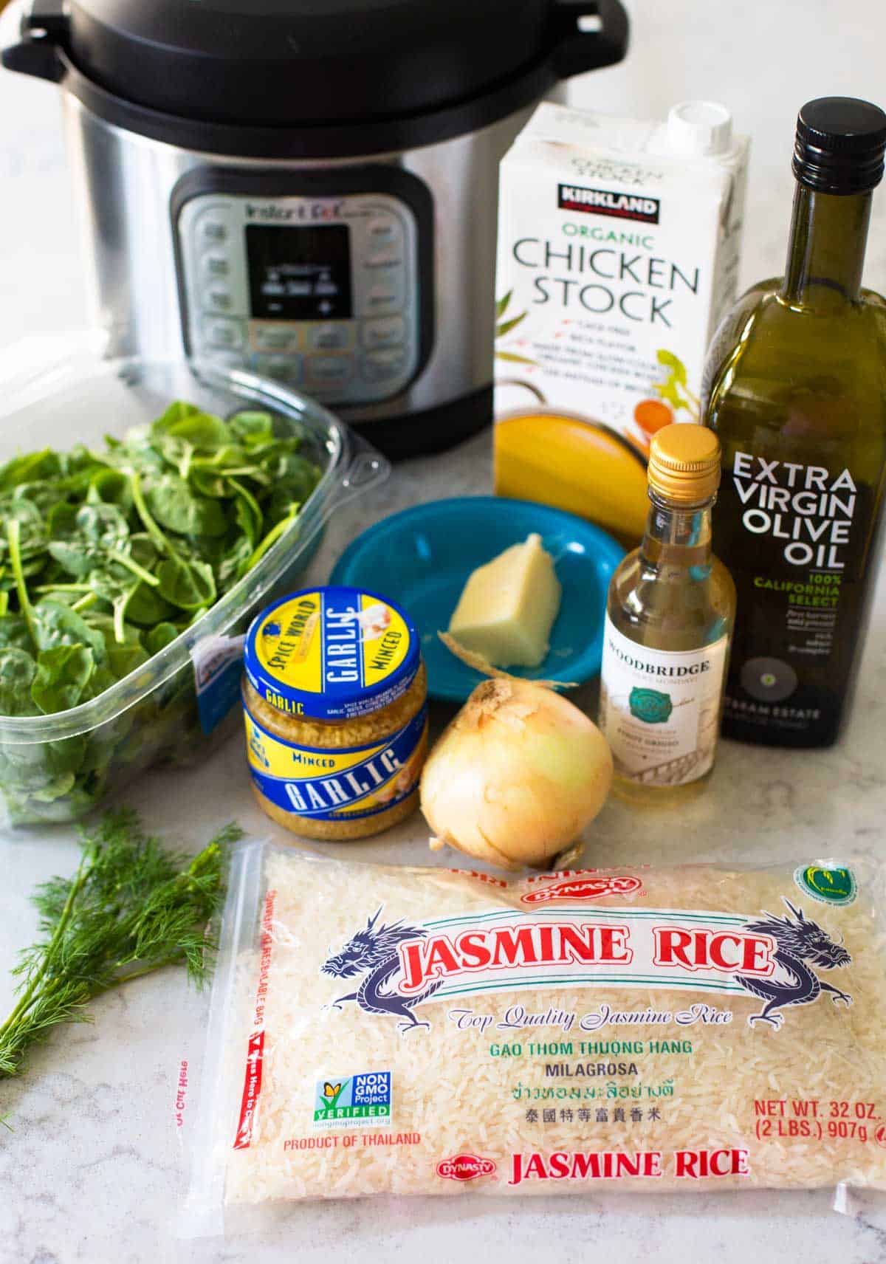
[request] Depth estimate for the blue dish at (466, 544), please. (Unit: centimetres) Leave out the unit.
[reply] 101.1
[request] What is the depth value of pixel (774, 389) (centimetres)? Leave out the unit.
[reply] 82.1
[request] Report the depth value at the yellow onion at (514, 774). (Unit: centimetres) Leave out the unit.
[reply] 83.7
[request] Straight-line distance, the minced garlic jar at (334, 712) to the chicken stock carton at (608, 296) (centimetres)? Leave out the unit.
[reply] 22.4
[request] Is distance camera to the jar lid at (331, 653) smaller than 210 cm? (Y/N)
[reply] Y
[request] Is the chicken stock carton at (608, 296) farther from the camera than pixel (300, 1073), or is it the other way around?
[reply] chicken stock carton at (608, 296)
